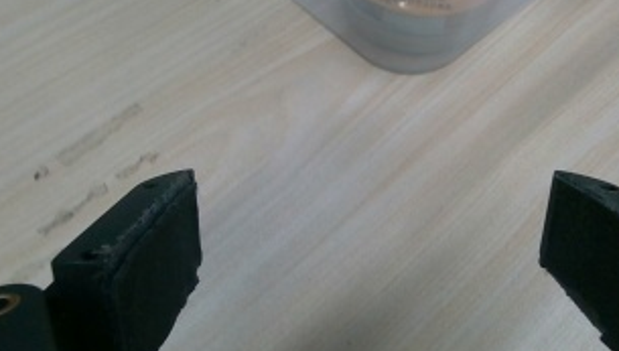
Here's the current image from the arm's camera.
Query: I want to know how far the surface at (579, 120) is from the camera. (in inches)
Result: 6.9
Query: what is distance between the surface at (469, 82) and the surface at (579, 120)
(in inches)
Result: 1.9
Query: I need to know: is the surface at (112, 122) over 14 in from the camera? Write 1 for yes and 0 for no.
Result: 0
Query: Work out which of the surface at (364, 309) and the surface at (469, 82) is closer to the camera.
Result: surface at (364, 309)
Query: Does the surface at (242, 189) or the surface at (291, 29) sit farther from the camera?
Result: surface at (291, 29)
Query: What's the depth of the surface at (181, 138) in this frame? (in inches)
Result: 7.4
